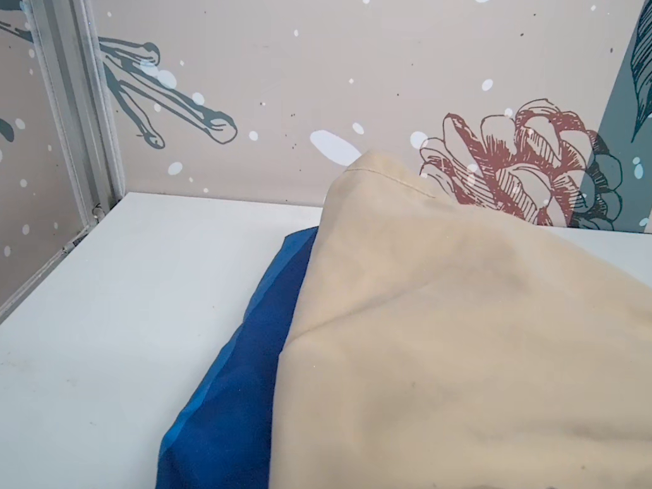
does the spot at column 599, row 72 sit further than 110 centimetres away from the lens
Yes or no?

No.

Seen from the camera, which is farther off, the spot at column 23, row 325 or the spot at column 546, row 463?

The spot at column 23, row 325.

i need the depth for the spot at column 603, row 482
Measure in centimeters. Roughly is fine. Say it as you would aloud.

Sixteen centimetres.

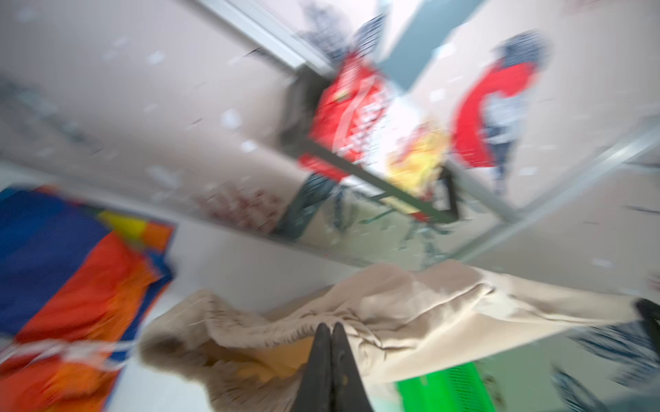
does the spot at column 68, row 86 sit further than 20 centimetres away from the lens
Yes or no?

Yes.

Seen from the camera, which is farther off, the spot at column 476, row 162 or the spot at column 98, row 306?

The spot at column 476, row 162.

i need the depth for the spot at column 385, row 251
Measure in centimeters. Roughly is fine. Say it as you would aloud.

Eighty-four centimetres.

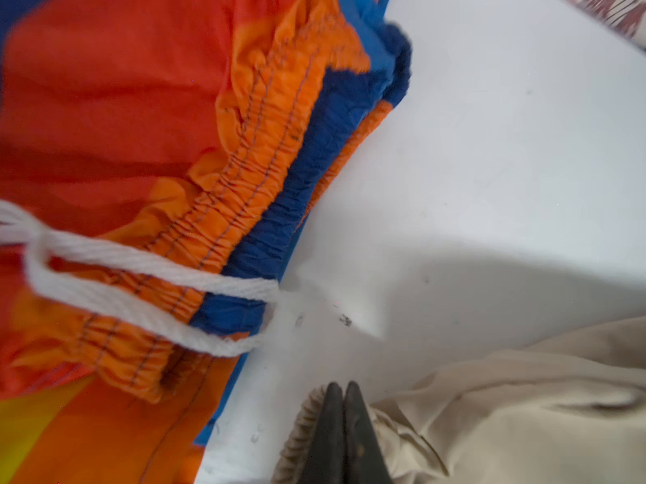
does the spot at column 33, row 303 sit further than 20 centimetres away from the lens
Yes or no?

No.

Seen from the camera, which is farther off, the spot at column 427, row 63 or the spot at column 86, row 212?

The spot at column 427, row 63.

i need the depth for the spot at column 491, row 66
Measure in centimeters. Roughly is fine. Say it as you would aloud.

Seventeen centimetres.

